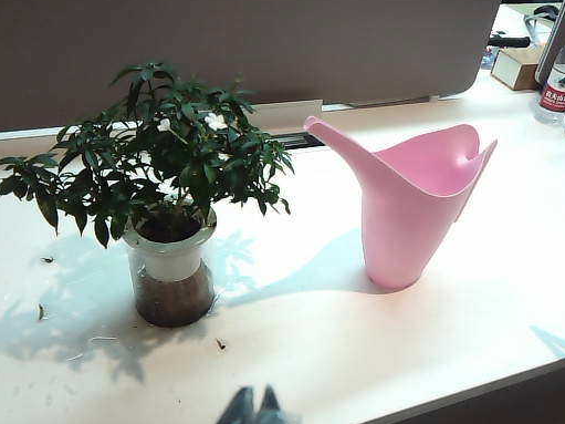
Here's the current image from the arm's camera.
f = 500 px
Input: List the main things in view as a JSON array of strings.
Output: ["potted plant", "pink watering can", "plastic bottle", "brown box", "grey panel"]
Input: distance from camera to the spot at (255, 276)? Answer in a sentence.
Output: The spot at (255, 276) sits 731 mm from the camera.
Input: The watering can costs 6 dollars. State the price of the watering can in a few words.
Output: 6 dollars
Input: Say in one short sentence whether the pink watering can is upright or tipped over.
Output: The pink watering can is standing upright.
Input: Please tell me the depth of the can at (411, 210) as seen from the camera. Answer in a sentence.
Output: The can at (411, 210) has a depth from the camera of 592 mm.
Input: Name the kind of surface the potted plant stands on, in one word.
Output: Table
